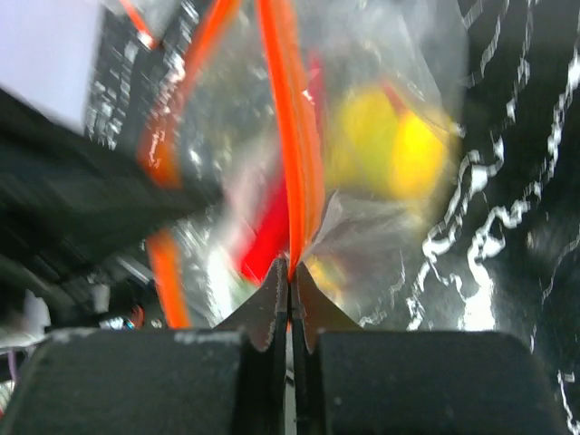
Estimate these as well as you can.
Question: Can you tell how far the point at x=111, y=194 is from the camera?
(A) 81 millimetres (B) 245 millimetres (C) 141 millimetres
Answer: C

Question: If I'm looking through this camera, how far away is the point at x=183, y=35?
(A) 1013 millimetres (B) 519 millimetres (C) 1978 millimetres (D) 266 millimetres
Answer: B

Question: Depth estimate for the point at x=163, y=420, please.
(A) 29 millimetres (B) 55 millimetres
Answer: A

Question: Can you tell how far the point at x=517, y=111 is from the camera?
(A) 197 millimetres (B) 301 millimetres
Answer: B

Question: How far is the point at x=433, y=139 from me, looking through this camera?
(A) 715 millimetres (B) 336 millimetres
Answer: B

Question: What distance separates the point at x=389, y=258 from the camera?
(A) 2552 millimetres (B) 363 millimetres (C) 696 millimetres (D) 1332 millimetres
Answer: B

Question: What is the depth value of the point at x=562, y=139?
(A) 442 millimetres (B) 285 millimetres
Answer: B

